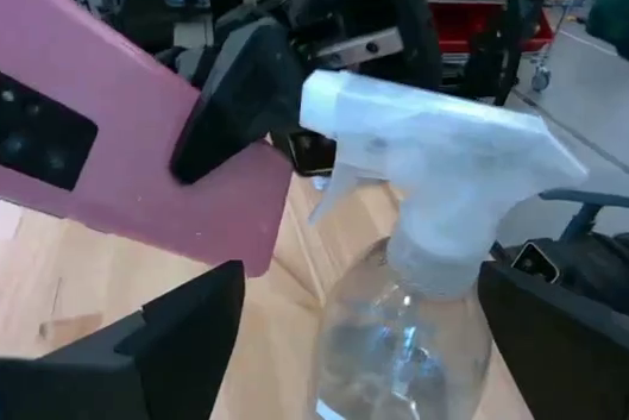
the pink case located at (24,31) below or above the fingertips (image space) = above
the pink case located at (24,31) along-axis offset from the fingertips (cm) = 4
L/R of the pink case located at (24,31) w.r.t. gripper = left
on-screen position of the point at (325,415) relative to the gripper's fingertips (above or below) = below
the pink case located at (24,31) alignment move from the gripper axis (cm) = 11 to the left, 7 up
